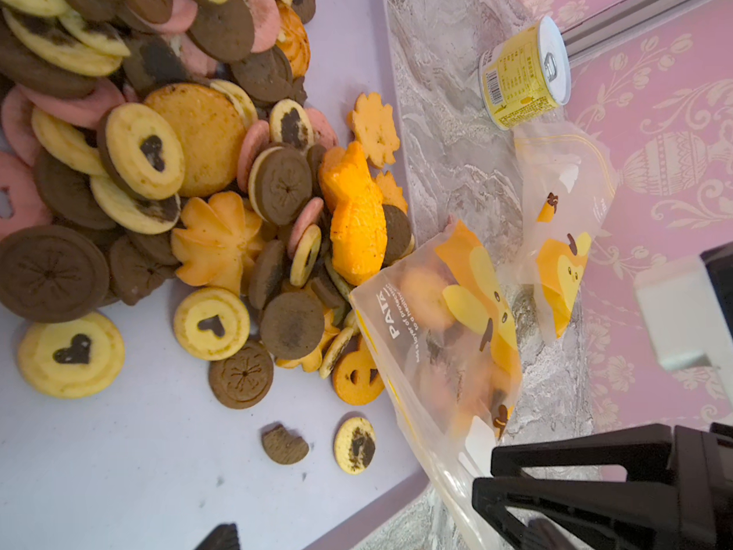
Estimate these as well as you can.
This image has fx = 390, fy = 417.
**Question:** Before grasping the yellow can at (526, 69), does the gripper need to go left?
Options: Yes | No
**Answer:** No

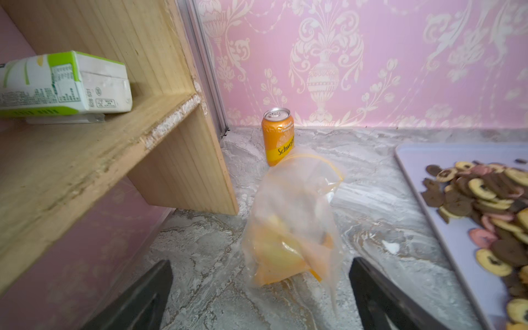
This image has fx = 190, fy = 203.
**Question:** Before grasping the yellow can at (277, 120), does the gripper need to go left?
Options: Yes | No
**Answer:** No

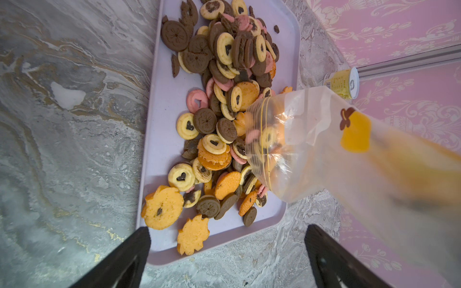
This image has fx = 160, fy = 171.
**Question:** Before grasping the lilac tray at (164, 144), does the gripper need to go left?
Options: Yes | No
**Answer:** Yes

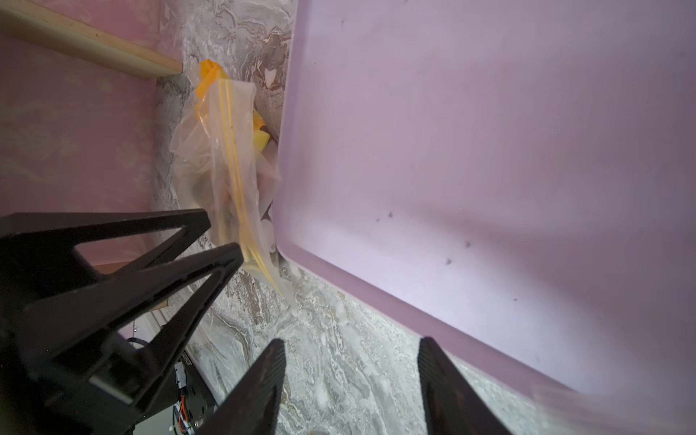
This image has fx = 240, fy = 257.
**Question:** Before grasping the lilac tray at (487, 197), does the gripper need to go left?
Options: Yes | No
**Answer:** No

